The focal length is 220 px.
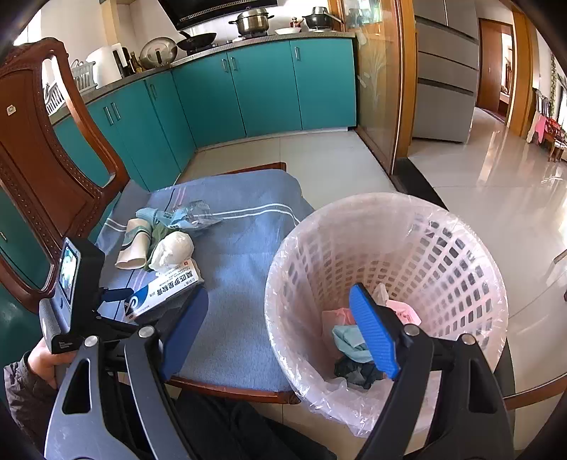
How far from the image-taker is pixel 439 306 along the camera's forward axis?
266 mm

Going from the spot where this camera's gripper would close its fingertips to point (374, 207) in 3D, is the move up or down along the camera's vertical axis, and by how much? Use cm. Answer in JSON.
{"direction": "up", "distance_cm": 6.7}

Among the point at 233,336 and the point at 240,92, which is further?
the point at 240,92

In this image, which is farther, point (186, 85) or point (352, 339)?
point (186, 85)

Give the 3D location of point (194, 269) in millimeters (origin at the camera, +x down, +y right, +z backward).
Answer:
(53, -116, -271)

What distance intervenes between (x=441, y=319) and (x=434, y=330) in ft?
0.080

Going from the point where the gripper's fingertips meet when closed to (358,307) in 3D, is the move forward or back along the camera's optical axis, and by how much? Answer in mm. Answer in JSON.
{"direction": "back", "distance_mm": 25}

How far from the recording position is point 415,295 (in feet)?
1.074

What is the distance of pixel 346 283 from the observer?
367 mm

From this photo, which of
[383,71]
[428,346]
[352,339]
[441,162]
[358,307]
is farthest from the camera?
[441,162]

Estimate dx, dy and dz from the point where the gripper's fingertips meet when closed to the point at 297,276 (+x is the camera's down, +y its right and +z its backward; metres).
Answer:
(0.017, 0.017, -0.116)

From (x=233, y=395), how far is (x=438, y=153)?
1.756 metres

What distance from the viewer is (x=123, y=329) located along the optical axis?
16.6cm

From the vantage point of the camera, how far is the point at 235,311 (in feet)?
0.794

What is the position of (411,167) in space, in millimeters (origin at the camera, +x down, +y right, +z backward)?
(-371, 779, -1104)

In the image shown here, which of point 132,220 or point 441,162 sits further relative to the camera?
point 441,162

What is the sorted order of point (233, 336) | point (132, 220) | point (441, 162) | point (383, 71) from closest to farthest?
point (233, 336) < point (132, 220) < point (383, 71) < point (441, 162)

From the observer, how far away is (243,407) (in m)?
0.360

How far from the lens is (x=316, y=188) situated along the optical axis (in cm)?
110.3

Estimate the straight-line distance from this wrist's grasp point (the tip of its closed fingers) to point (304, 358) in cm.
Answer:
8.0

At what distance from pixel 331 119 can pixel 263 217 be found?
143.9 centimetres

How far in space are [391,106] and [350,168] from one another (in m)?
0.443

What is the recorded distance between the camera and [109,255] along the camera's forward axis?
1.176 ft

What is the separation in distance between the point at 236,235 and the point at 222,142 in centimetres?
149.8

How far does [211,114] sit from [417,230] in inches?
62.56

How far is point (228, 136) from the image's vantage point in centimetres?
155.4

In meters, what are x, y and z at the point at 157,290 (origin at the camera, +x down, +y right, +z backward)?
(0.083, -0.168, -0.255)
